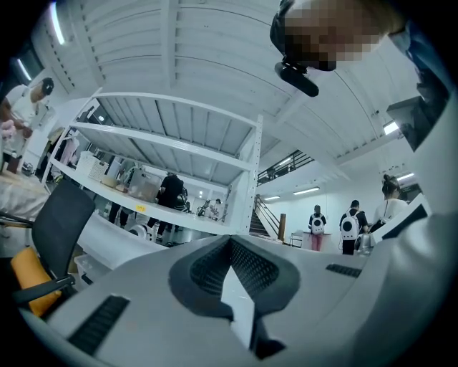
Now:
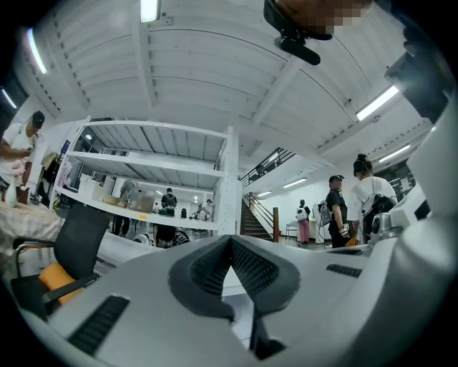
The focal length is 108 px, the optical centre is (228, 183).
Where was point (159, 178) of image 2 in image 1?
[168, 163]
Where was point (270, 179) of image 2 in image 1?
[281, 184]
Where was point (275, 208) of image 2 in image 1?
[282, 215]
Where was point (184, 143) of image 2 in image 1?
[203, 128]
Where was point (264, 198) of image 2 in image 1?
[272, 202]
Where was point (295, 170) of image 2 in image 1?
[308, 178]
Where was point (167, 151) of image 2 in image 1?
[181, 136]
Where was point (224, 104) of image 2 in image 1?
[249, 95]
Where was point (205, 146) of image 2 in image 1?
[227, 134]
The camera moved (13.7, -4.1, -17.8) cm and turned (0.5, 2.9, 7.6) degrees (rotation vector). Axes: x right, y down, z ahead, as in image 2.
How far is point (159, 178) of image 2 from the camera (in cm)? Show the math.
In image 1: (168, 163)
Lens distortion: too large to triangulate
Estimated depth ≈ 111.8 cm
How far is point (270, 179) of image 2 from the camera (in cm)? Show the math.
In image 1: (281, 184)
Lens distortion: small
Corrected for the turn = (281, 184) rotated by (-0.5, -2.9, -7.6) degrees = (274, 178)
Parallax in x = 274 - 270 = 4 px, too small to triangulate
Estimated depth ≈ 427.9 cm
